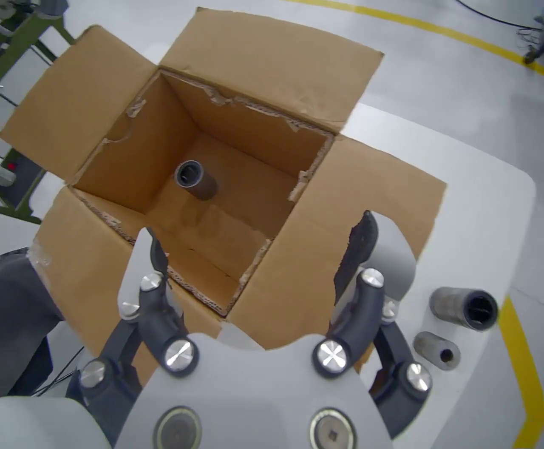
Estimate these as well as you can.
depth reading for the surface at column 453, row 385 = 26 centimeters.
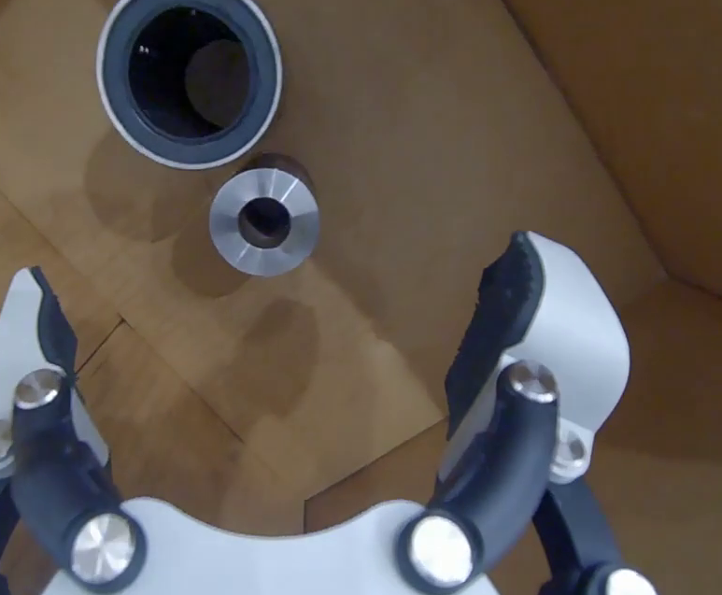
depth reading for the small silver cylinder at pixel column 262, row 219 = 15 centimeters.
